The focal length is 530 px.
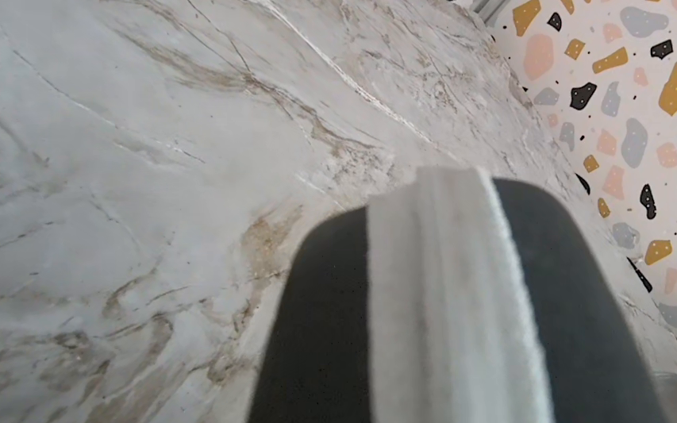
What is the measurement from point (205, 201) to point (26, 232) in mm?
84

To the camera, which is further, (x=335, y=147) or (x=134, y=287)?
(x=335, y=147)

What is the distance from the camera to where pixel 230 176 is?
34.0 centimetres

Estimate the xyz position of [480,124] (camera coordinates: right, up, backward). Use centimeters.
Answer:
(16.2, 9.2, -58.2)

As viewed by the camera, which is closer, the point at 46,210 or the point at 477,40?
the point at 46,210

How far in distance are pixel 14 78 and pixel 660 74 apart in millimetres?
662

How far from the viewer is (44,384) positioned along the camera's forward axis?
0.233 m

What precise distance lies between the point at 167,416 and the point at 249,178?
14.2 cm

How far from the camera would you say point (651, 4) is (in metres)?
0.625

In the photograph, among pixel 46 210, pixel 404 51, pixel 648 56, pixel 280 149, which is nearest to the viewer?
pixel 46 210

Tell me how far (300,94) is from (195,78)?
0.081 m

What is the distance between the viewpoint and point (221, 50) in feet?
1.304

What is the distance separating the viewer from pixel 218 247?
30.8 centimetres

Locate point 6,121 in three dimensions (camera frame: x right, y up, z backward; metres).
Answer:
(-0.148, 0.039, -0.284)

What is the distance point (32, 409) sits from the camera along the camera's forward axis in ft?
0.743

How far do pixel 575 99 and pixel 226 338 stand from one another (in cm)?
60.9

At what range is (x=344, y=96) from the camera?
0.454 meters

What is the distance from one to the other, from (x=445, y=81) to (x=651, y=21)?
0.999 ft

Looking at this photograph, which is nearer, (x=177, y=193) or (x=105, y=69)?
(x=177, y=193)

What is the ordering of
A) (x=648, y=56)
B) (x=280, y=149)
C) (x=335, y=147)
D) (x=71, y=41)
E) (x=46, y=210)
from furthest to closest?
(x=648, y=56), (x=335, y=147), (x=280, y=149), (x=71, y=41), (x=46, y=210)

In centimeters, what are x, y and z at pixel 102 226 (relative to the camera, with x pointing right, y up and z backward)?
(-10.6, -0.7, -28.1)

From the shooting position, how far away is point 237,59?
0.402 meters

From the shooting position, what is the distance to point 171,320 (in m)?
0.272
